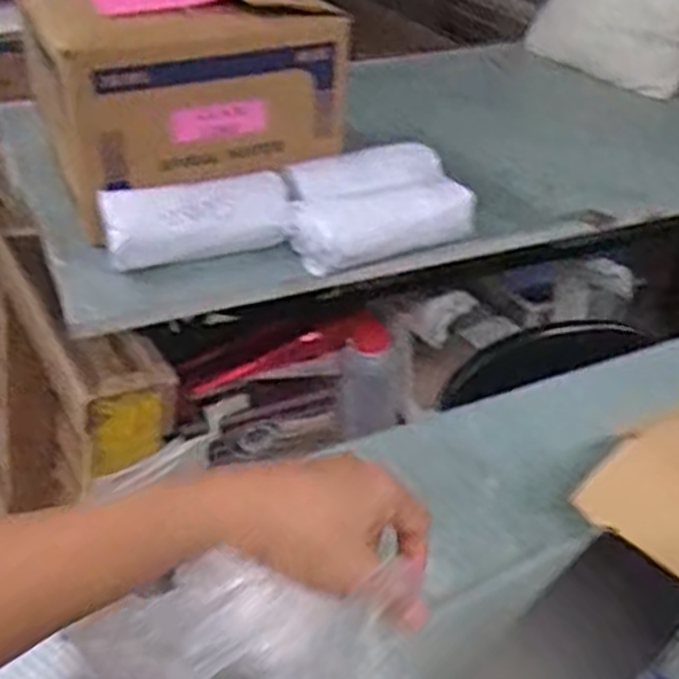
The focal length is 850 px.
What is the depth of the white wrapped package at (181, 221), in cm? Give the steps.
Edge pixels: (105, 233), (289, 210)
True size ≈ 27.7 cm
Size in the image = √((289 − 105)² + (233 − 210)²) = 185 px
Distance from the camera = focal length × true size ÷ size in the image = 850 × 27.7 ÷ 185 = 127.3 cm
